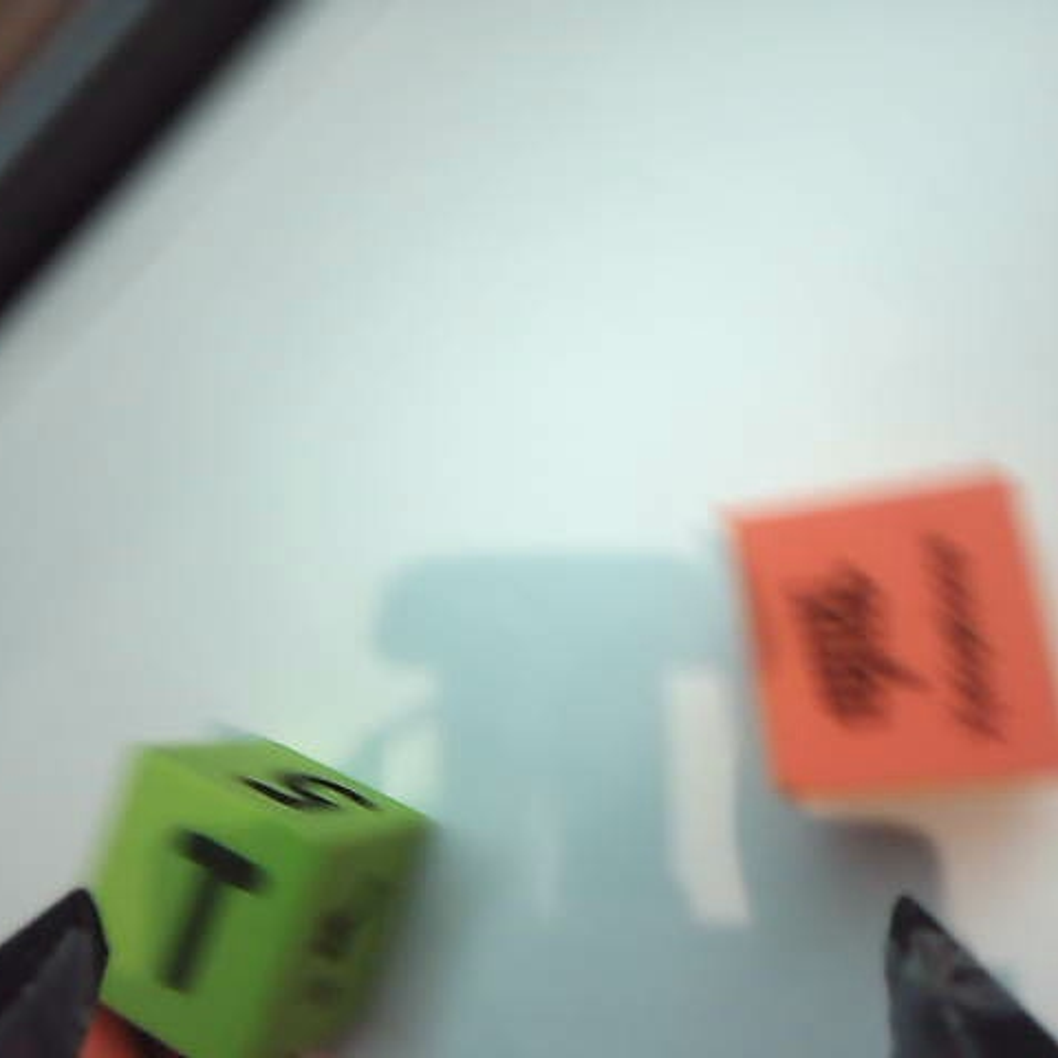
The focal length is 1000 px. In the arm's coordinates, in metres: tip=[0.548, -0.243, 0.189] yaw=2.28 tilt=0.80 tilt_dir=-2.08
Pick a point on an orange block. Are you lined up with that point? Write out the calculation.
Orange block: at (898, 640)
Going straight down, the gripper lands at: (748, 846)
Offset right in the image: about 0.035 m
Offset up in the image: about 0.038 m
Image right, in the arm's axes = (cos(yaw), sin(yaw)) = (cos(2.28), sin(2.28)) = (-0.651, 0.759)
Image up, in the arm's axes = (-sin(yaw), cos(yaw)) = (-0.759, -0.651)
Move = offset right * image right + offset up * image up = 0.035 * (-0.651, 0.759) + 0.038 * (-0.759, -0.651) = (-0.052, 0.002) m
Goal = tip + move = (0.548, -0.243) + (-0.052, 0.002) = (0.496, -0.241) m
Distance to move = sqrt((-0.052)^2 + 0.002^2) = 0.052 m
Lined up (within 0.02 m)? 0.052 >= 0.02, so no
